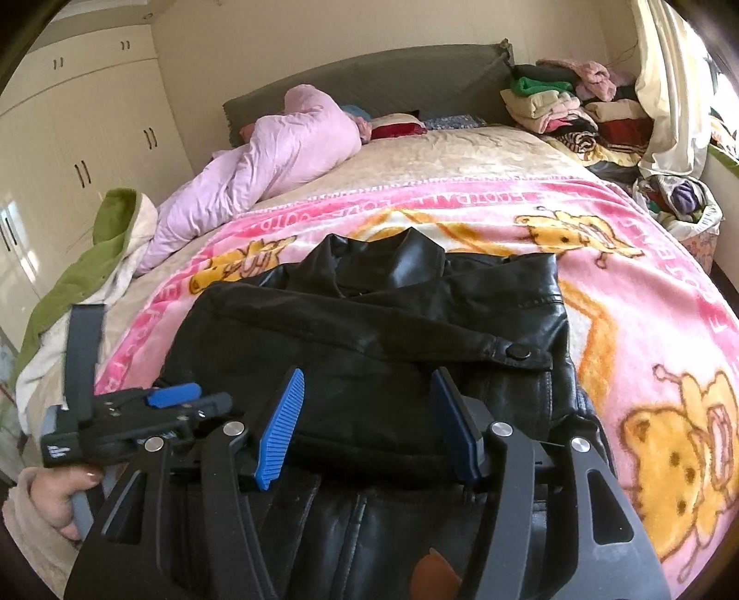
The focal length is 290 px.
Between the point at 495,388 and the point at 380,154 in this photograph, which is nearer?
the point at 495,388

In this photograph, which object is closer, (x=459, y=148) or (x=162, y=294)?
(x=162, y=294)

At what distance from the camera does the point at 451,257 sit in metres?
0.34

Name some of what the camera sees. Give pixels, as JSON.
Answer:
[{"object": "pink blanket", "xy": [647, 323]}]

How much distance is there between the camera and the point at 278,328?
0.27 m

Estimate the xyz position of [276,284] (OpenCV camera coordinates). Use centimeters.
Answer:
(-12.1, -2.5, 36.7)

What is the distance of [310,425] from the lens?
0.648ft

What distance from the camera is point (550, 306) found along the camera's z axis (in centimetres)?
21.1

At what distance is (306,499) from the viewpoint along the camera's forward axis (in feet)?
0.52

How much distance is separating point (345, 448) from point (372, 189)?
1.995ft

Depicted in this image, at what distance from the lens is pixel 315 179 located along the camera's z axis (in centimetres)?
93.6

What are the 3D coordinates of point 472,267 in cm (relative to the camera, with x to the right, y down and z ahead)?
(12.2, -4.2, 31.2)

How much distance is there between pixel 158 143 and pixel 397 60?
7.093 ft

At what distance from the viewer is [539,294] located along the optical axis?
22.0 centimetres

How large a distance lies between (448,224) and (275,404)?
1.262 feet

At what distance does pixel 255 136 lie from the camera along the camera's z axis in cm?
81.2

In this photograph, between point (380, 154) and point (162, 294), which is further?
point (380, 154)

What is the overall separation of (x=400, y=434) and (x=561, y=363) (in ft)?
0.44
